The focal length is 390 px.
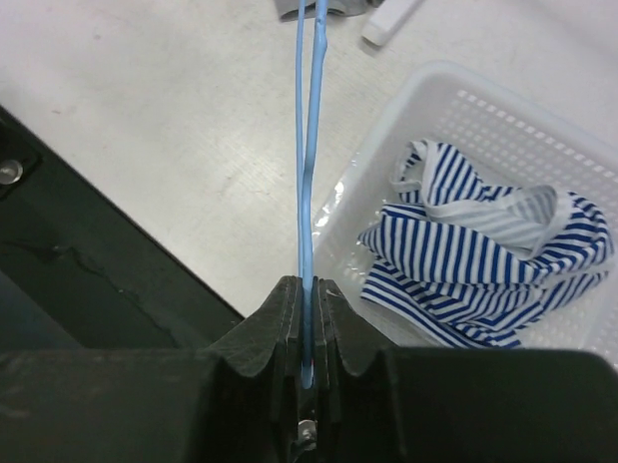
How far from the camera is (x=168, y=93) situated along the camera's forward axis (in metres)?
0.47

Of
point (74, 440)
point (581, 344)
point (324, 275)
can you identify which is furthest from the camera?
point (581, 344)

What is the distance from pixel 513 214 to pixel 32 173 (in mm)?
530

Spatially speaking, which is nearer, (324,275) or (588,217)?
(588,217)

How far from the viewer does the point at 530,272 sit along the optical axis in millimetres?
321

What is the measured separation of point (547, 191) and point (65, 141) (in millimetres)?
520

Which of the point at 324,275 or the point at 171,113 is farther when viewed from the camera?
the point at 171,113

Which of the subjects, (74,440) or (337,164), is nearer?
(74,440)

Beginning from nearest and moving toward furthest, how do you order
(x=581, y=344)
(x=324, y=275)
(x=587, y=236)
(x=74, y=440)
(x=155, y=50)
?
(x=74, y=440) < (x=587, y=236) < (x=324, y=275) < (x=581, y=344) < (x=155, y=50)

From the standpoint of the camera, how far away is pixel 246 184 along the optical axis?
45.4cm

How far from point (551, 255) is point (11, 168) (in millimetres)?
570

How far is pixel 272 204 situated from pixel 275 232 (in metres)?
0.03

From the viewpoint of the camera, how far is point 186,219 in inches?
17.61

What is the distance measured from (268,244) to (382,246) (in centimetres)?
14.3

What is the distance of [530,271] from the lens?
321 millimetres

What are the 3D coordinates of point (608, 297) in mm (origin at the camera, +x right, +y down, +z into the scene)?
(334, 74, 434)

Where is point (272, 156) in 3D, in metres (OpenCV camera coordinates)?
(-0.043, -0.088, 0.459)

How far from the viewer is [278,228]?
0.45 metres

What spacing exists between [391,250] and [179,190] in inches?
9.97

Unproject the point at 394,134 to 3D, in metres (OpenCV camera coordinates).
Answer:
(0.082, -0.093, 0.374)

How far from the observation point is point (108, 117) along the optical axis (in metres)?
0.46

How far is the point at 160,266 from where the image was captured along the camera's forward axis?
1.439ft

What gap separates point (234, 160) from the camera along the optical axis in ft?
1.50
